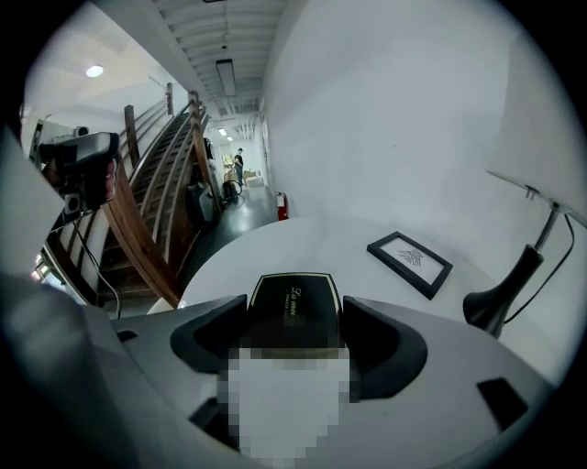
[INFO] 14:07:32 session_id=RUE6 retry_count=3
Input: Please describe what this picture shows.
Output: A fisheye view shows a gripper with black fingers around a dark object with light lettering above a white table, with a picture frame and a lamp to the right and a staircase and a long hallway in the background.
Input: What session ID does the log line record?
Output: RUE6
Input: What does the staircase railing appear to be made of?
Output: The railing appears to be made largely of wood.
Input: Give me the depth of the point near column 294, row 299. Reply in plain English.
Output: It's about 10.1 cm away.
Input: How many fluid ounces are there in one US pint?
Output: There are 16 US fluid ounces in one US pint.
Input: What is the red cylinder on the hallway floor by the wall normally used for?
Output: Putting out fires
